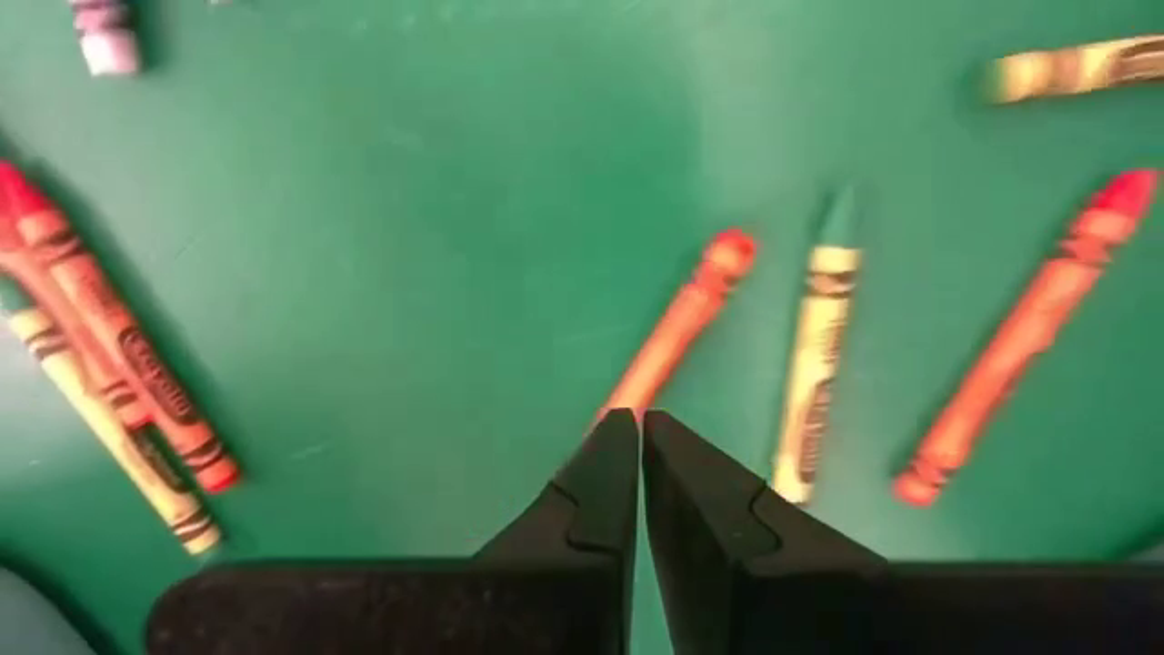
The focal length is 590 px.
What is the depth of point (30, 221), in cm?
13.4
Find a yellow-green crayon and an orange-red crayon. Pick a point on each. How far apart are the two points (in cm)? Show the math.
Yellow-green crayon: pixel (833, 261), depth: about 12.9 cm
Orange-red crayon: pixel (1104, 226), depth: about 12.3 cm
Gap in the image plane: about 5.5 cm
Depth gap = 12.9 - 12.3 = 0.6 cm
Distance = sqrt(gap in the image plane^2 + depth gap^2) = sqrt(5.5^2 + 0.6^2) = 5.5 cm
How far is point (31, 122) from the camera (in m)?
0.133
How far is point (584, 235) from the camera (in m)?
0.137
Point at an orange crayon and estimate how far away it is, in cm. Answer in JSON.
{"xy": [46, 257], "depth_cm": 13.7}
